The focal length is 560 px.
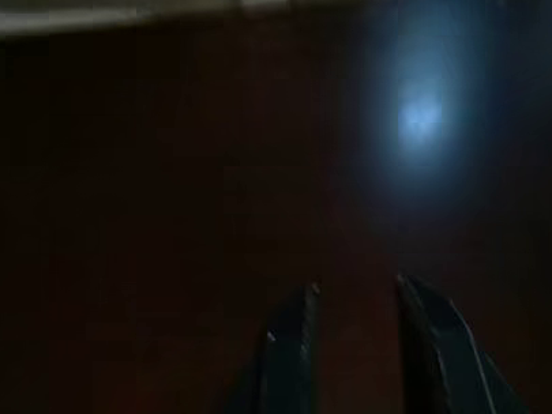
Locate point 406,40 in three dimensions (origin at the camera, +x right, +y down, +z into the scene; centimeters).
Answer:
(8.5, -10.8, 36.1)

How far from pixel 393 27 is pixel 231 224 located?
0.20m

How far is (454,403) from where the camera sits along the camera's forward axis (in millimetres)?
71

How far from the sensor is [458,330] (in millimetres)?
84

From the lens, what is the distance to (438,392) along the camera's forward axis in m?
0.07

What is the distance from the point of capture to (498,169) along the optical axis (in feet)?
0.84

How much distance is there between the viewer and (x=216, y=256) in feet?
0.79

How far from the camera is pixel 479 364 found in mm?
77

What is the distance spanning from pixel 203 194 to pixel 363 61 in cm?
14.4

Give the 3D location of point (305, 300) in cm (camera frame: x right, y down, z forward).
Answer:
(0.5, 1.7, 10.0)

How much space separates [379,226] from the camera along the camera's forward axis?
24.1 cm

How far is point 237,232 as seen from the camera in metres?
0.25

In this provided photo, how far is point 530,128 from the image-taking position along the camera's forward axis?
27.5cm

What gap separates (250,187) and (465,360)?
203 mm

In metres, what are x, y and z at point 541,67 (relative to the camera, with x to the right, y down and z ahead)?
(0.155, -0.081, 0.317)

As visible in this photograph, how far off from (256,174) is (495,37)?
18.9 centimetres
